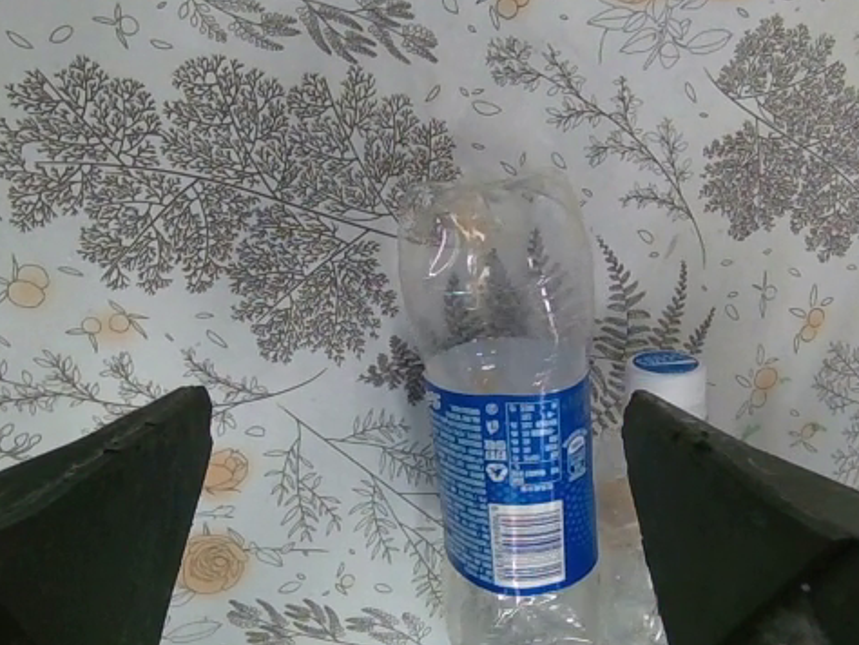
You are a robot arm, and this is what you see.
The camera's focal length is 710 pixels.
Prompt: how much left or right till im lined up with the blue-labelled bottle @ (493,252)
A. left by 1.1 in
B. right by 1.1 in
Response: B. right by 1.1 in

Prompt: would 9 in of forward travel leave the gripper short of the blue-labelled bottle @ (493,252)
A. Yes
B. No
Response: B. No

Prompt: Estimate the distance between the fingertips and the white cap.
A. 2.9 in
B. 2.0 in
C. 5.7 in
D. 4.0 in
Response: C. 5.7 in

